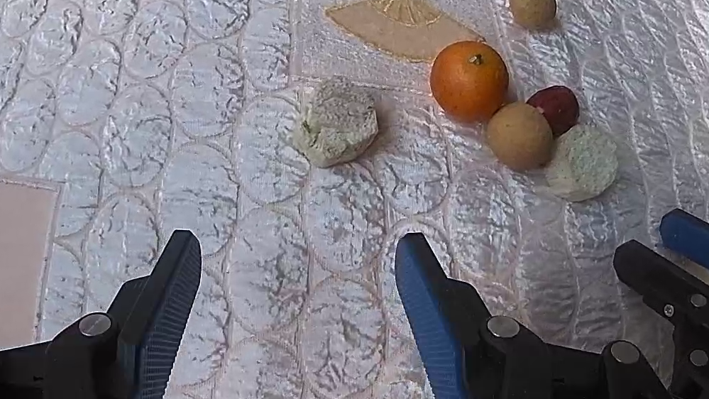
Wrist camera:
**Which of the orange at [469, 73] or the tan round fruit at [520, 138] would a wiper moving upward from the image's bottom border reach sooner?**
The tan round fruit

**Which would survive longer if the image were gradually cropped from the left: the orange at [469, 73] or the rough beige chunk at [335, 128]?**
The orange

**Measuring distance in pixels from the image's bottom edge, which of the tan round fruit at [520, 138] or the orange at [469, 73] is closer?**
The tan round fruit

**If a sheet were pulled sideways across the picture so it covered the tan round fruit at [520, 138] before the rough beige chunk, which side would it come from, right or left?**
Right

